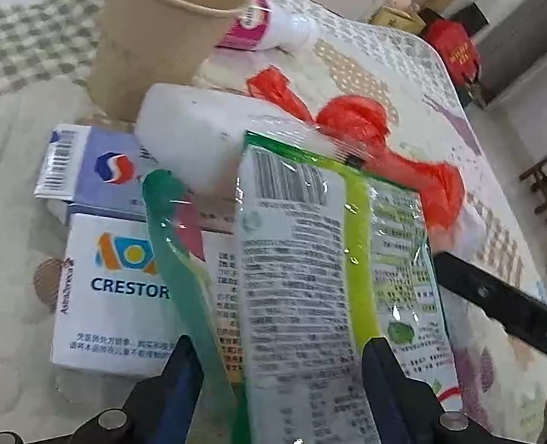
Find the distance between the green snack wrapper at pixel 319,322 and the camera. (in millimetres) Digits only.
120

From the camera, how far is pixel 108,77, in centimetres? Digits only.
17.9

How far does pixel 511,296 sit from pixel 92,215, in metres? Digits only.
0.188

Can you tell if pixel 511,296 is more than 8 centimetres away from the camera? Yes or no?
yes

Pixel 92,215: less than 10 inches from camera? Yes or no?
yes

